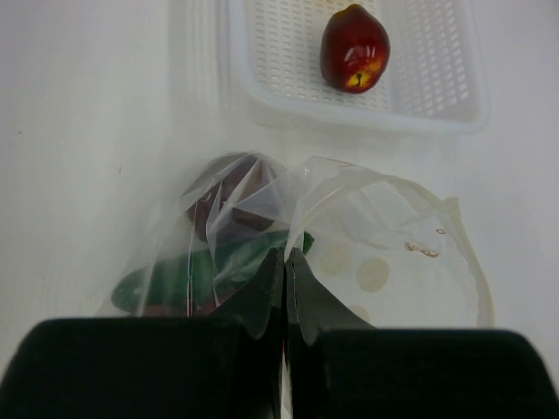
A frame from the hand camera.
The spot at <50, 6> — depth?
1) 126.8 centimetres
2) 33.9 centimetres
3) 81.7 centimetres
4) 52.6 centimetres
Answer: 2
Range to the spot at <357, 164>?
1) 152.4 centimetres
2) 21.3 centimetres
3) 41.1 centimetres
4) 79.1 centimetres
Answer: 3
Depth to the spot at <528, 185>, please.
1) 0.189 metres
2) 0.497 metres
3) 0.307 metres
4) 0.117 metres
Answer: 2
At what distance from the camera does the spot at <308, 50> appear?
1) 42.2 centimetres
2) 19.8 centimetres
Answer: 1
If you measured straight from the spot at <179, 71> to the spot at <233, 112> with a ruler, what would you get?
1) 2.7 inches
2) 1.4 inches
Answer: 1
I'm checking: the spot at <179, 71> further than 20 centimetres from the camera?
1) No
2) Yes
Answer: 2
